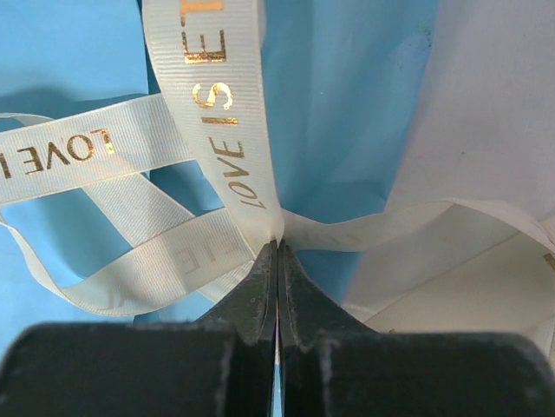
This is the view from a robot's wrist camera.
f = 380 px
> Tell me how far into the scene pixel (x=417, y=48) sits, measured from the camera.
around 4 inches
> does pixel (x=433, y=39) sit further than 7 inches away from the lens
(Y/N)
N
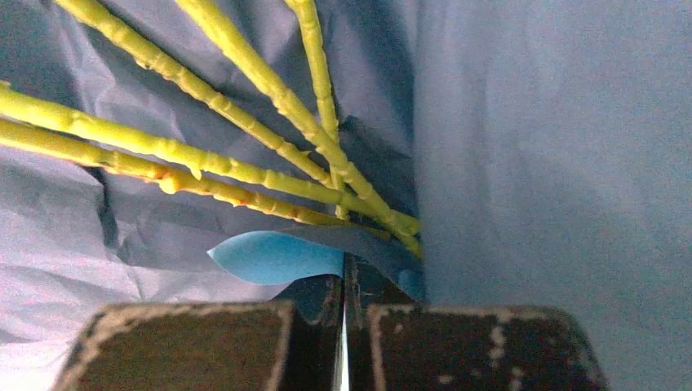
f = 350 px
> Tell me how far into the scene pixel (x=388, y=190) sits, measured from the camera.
around 6 inches
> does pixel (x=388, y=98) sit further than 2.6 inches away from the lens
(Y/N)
Y
